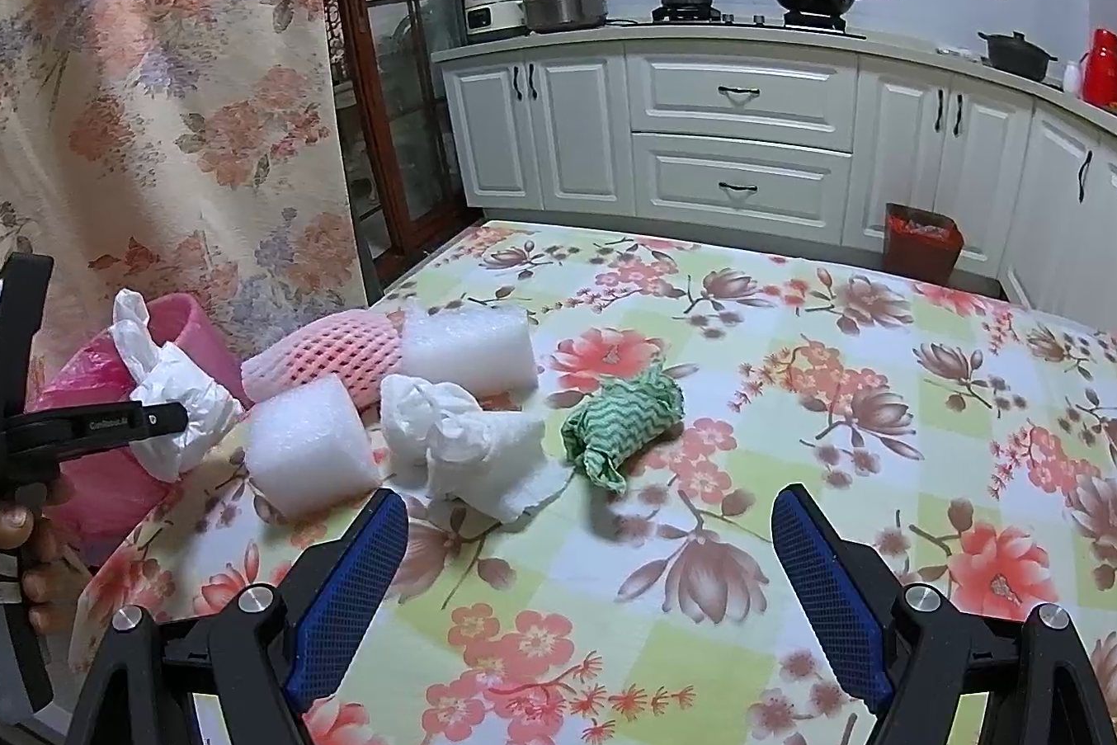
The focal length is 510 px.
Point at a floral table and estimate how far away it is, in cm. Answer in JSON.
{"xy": [836, 477], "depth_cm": 25.5}
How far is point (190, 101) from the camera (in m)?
0.406
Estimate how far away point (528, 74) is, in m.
1.608
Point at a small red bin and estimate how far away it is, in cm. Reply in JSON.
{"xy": [923, 242], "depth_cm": 119.2}
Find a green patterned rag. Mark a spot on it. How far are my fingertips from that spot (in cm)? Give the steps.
Where the fingertips would meet: at (595, 502), depth ~ 12.9 cm
Green patterned rag: at (626, 423), depth ~ 26.4 cm
Forward = object depth - fingertip depth = 26.4 - 12.9 = 13.5 cm
Right of the fingertips ~ 1.7 cm
Down from the fingertips ~ -0.4 cm
Straight-line distance = sqrt(forward**2 + right**2 + down**2) = sqrt(13.5**2 + 1.7**2 + (-0.4)**2) = 13.6 cm
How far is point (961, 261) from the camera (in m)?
1.344
